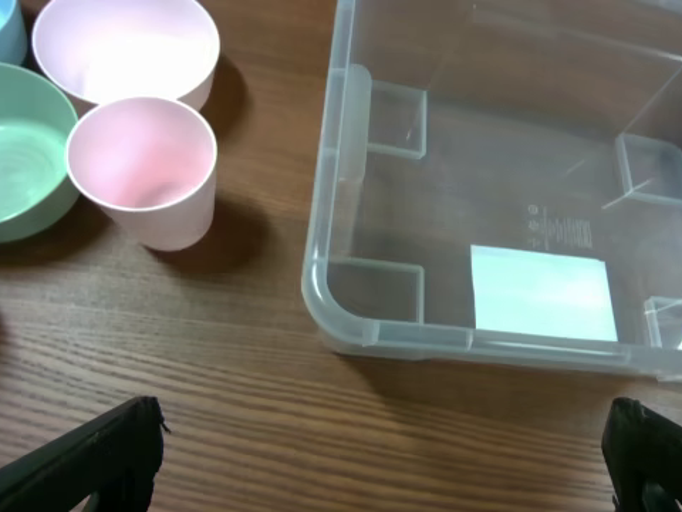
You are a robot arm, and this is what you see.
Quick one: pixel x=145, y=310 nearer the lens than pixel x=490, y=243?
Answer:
yes
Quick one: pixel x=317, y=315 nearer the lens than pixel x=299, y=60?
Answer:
yes
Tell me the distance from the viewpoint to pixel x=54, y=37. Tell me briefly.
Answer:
The estimated depth of pixel x=54, y=37 from the camera is 34.4 cm.
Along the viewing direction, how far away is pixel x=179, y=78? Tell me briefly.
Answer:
Looking through the camera, pixel x=179, y=78 is about 38.3 cm away.
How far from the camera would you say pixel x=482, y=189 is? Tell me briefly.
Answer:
From the lens, pixel x=482, y=189 is about 38.4 cm away.
